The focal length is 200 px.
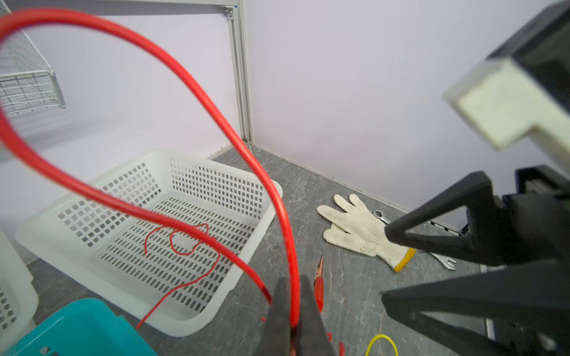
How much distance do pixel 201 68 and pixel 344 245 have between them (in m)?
0.568

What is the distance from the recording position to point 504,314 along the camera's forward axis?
0.253 feet

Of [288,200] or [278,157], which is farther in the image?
[278,157]

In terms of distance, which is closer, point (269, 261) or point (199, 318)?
point (199, 318)

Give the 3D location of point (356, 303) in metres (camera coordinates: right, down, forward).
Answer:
(0.114, 0.203, 0.338)

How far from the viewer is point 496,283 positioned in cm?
8.4

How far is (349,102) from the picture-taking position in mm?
527

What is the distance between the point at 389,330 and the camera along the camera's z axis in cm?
31.1

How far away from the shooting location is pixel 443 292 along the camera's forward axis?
0.095m

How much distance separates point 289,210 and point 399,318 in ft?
1.264

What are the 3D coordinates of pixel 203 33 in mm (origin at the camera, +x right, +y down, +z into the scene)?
(-227, -352, 531)

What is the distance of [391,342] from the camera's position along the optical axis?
299 mm

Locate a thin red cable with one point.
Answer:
(291, 252)

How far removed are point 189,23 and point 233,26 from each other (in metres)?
0.128

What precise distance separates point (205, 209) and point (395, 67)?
52.5cm

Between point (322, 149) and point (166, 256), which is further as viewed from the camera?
point (322, 149)

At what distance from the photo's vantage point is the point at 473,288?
88 millimetres

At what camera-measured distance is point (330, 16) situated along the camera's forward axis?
46.1 centimetres
